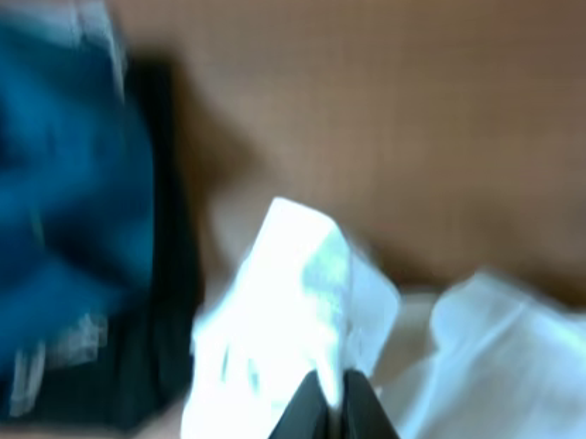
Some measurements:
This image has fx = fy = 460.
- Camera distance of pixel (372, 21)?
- ~29.1 cm
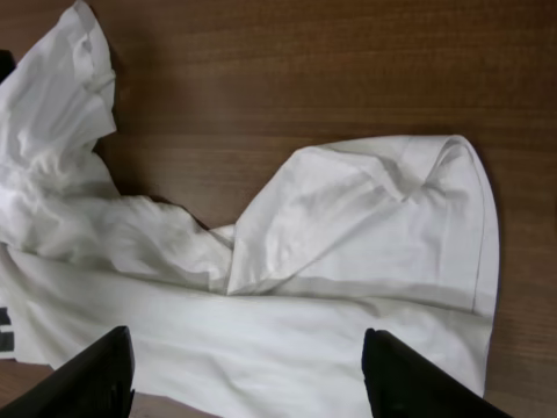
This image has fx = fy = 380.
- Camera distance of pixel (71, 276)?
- ~38.0 cm
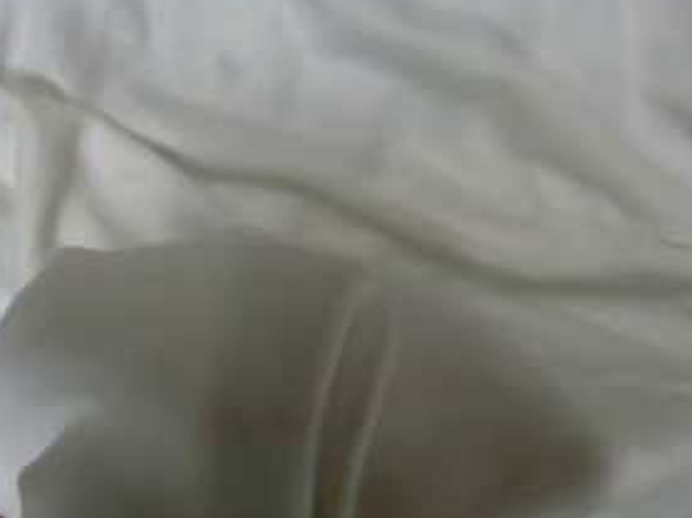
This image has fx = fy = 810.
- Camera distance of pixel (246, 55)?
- ~18.6 cm
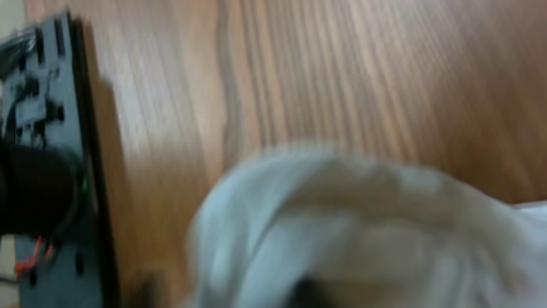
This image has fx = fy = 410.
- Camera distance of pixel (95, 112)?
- ~31.7 cm
